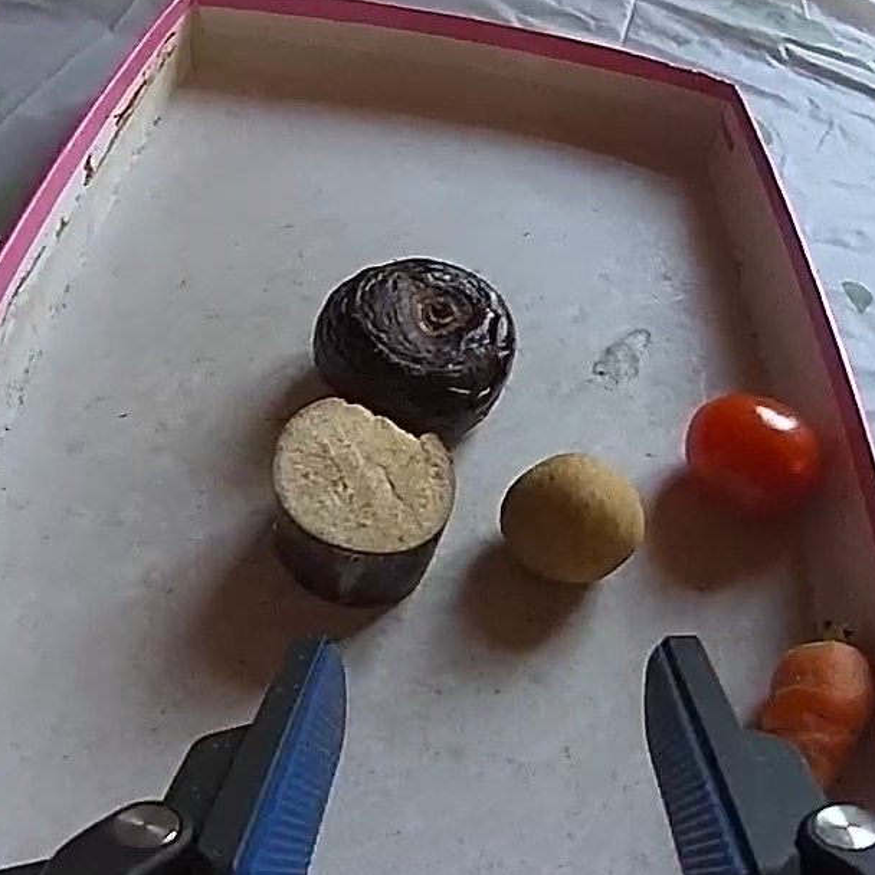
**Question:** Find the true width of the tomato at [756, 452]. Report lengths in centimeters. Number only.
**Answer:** 3.1

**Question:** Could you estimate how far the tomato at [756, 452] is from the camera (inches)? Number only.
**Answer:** 7.1

